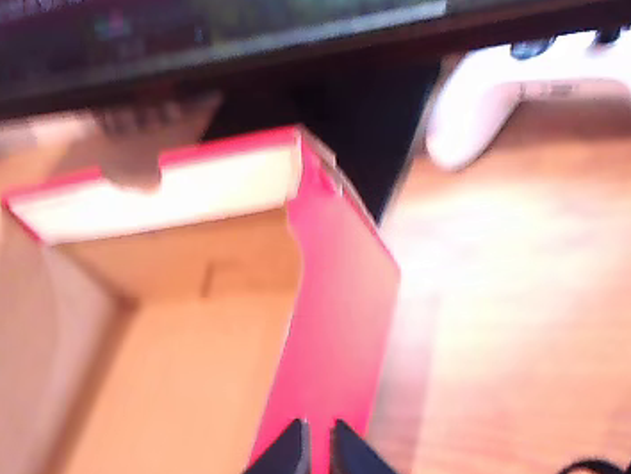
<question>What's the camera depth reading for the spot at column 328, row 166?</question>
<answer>0.37 m</answer>
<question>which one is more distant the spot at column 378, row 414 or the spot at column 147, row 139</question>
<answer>The spot at column 147, row 139</answer>
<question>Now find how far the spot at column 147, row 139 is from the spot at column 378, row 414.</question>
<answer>0.37 m</answer>
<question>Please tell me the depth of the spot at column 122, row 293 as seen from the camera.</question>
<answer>0.51 m</answer>
